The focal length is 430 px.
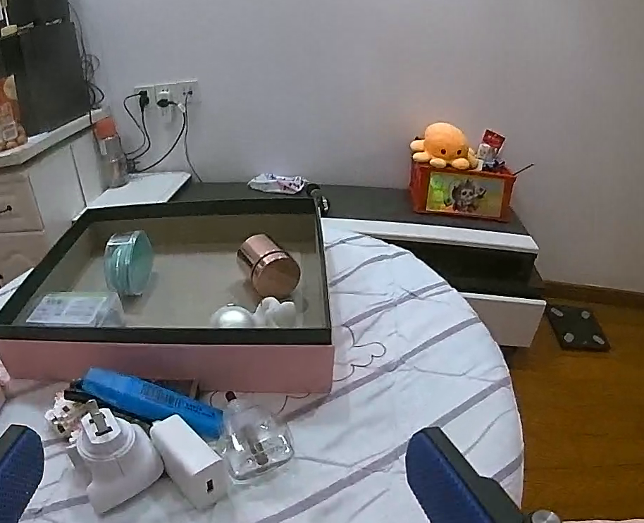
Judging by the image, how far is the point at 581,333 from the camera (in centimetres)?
147.2

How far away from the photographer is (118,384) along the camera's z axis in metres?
0.257

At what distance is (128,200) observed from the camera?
4.412ft

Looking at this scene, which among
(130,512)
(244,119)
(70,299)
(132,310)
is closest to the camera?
(130,512)

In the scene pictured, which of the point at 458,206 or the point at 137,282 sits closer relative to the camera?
the point at 137,282

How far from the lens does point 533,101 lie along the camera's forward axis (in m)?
1.344

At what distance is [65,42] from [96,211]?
3.722 feet

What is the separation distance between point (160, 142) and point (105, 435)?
146.9 cm

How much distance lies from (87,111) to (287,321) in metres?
1.428

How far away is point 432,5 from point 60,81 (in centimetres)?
124.8

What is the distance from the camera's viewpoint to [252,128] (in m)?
1.466

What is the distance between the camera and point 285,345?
29.4cm

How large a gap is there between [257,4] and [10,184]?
0.963 metres

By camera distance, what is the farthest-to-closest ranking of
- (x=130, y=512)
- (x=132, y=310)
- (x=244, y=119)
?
(x=244, y=119) > (x=132, y=310) > (x=130, y=512)

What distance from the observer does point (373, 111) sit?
1417 millimetres

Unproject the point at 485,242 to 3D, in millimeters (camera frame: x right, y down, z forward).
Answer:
(483, -62, 1210)

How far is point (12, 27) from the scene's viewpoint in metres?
0.966

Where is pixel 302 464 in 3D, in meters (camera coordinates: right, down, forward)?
(-0.008, 0.129, 0.258)

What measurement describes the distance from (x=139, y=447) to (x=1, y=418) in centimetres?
14.9

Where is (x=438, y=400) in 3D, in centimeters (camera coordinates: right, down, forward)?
(9.1, 10.0, 30.9)

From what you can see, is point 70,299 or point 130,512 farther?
point 70,299

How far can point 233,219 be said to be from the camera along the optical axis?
1.614ft

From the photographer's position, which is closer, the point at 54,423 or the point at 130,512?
the point at 130,512
